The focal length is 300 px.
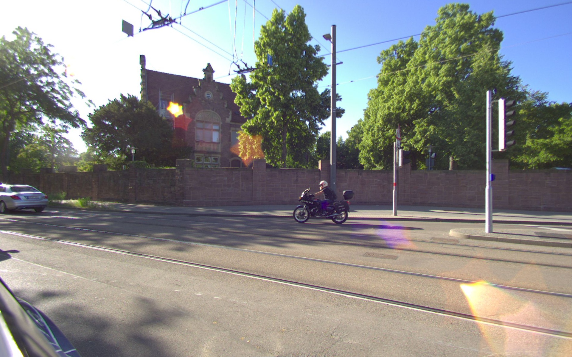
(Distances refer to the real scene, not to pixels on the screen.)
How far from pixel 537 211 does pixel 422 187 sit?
5.51 m

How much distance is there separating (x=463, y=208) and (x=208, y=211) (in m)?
14.1

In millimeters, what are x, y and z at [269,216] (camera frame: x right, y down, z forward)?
(-551, 1731, 13460)

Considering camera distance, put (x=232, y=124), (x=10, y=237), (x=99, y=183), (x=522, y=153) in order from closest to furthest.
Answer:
(x=10, y=237) → (x=522, y=153) → (x=99, y=183) → (x=232, y=124)

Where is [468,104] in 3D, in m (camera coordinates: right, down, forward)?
(12.37, -4.70, 19.70)

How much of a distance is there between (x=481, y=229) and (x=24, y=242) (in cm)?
1337

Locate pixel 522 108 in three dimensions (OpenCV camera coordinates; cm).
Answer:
(1530, -427, 1889)

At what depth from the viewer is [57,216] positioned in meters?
14.8

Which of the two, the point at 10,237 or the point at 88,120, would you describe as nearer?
the point at 10,237

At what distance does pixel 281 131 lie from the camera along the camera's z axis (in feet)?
82.2

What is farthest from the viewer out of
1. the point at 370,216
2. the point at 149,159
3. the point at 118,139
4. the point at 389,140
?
the point at 389,140

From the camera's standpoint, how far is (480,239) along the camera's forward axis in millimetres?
8084

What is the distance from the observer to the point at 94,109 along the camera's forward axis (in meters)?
27.1

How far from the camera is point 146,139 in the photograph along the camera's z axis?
1045 inches

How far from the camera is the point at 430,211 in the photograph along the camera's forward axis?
1544cm

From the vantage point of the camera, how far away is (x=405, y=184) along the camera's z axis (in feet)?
59.3

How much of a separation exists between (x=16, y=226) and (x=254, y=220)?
8633mm

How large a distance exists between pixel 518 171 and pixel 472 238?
35.3ft

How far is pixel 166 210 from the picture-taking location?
1628cm

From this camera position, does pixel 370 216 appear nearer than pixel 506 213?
Yes

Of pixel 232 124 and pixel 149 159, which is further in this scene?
pixel 232 124

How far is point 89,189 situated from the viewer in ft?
76.4

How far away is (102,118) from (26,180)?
35.2 feet
